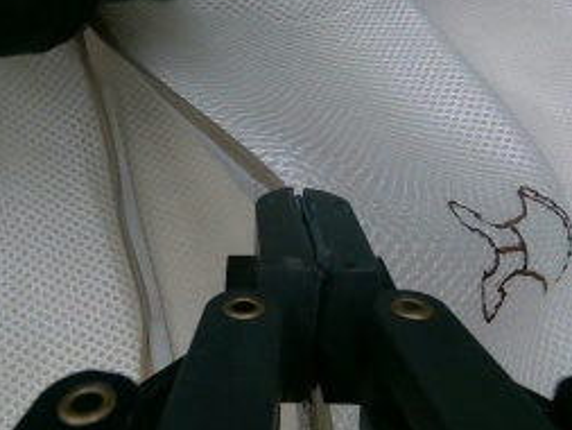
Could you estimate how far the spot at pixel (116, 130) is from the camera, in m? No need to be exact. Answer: I'd estimate 0.22 m.
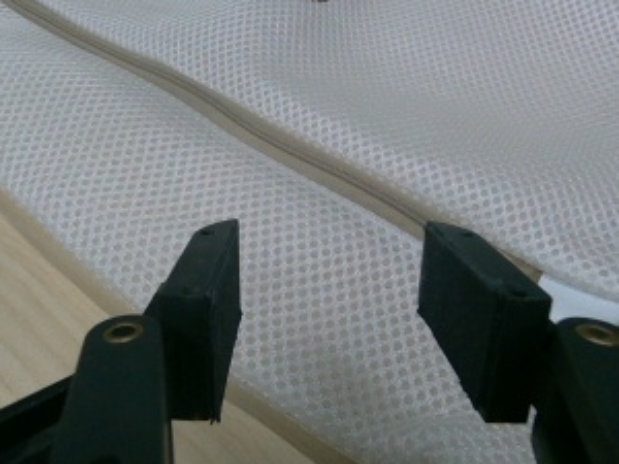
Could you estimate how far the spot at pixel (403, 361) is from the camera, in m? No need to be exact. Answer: I'd estimate 0.13 m.
